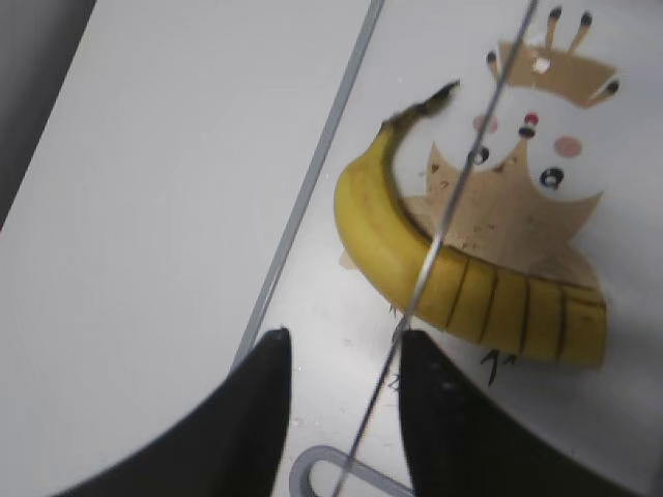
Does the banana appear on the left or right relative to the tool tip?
right
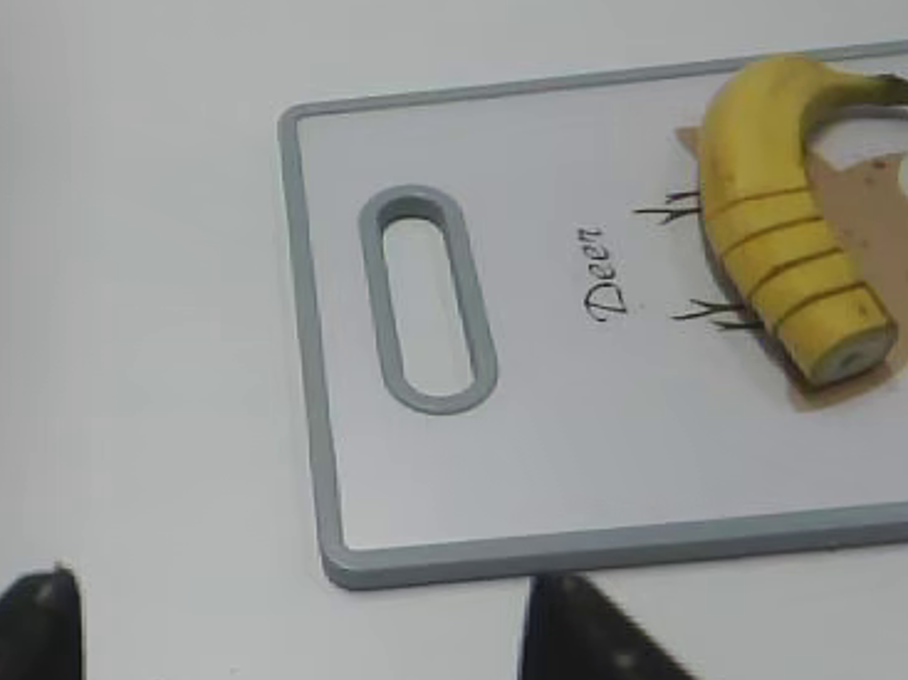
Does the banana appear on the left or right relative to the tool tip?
right
